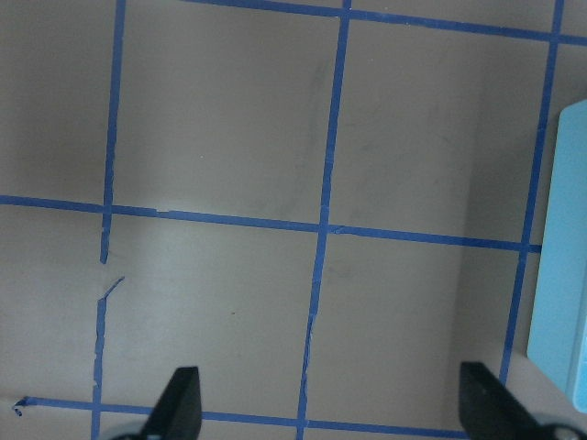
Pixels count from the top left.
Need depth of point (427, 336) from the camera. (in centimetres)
50.6
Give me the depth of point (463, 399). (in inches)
5.6
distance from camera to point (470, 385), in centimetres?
13.7
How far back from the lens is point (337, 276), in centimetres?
49.5
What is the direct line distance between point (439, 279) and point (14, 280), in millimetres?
495
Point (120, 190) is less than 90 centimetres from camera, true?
Yes
